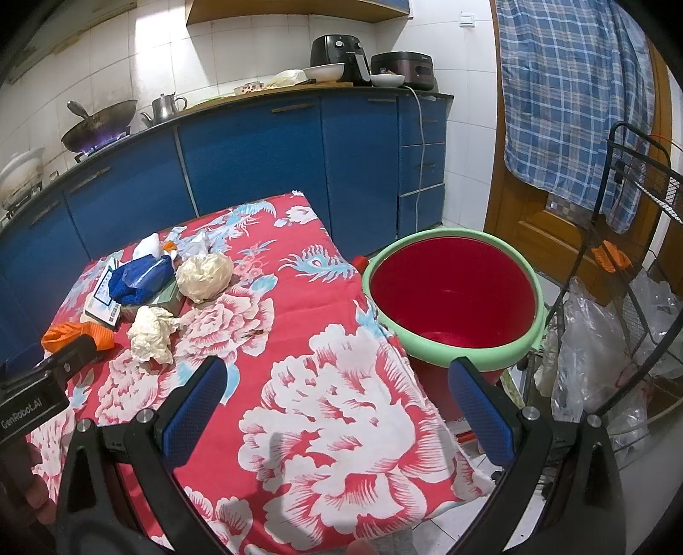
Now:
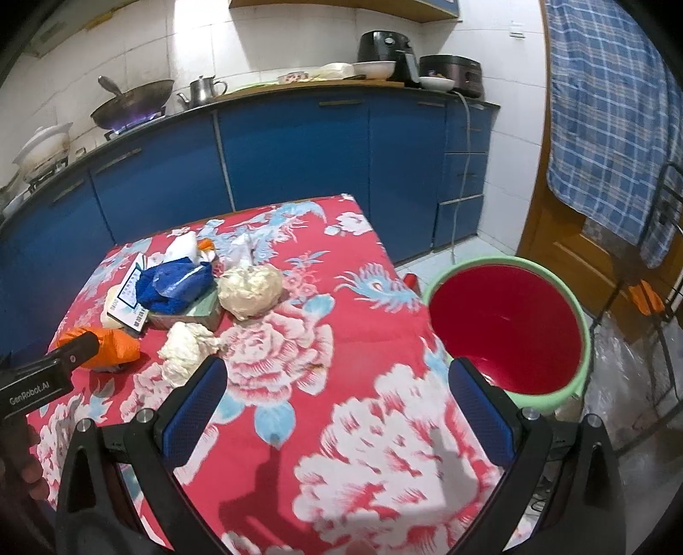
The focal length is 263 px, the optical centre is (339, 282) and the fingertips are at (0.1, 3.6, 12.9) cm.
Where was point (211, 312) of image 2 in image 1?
[172, 298]
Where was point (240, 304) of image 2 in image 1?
[195, 287]
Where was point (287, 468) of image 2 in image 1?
[232, 421]
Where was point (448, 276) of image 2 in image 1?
[392, 251]
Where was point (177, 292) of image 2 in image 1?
[143, 283]
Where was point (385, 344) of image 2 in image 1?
[321, 309]
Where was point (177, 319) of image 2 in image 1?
[143, 305]
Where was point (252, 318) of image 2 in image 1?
[207, 301]
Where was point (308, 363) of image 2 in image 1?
[251, 330]
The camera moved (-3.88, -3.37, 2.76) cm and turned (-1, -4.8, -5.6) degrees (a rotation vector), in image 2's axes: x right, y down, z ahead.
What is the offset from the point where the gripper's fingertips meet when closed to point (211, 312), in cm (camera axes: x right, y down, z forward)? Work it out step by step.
Match in image 1: (172, 298)
Lens distortion: too large to triangulate
Depth by eye ≈ 23.6 cm
Right of the camera ≈ -12.6 cm
Down from the camera ≈ 2.9 cm
From the fingertips = (right, down, depth) - fingertips = (-12.6, 2.9, 23.6) - (0.1, 3.6, 12.9) = (-12.7, -0.7, 10.7) cm
Would the fingertips close on that exact spot? no
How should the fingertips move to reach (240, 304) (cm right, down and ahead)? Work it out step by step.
Match in image 1: (195, 287)
Lens distortion: too large to triangulate
Depth by eye ≈ 23.0 cm
Right of the camera ≈ -9.2 cm
Down from the camera ≈ 2.0 cm
From the fingertips = (right, down, depth) - fingertips = (-9.2, 2.0, 23.0) - (0.1, 3.6, 12.9) = (-9.3, -1.6, 10.1) cm
Would the fingertips close on that exact spot? no
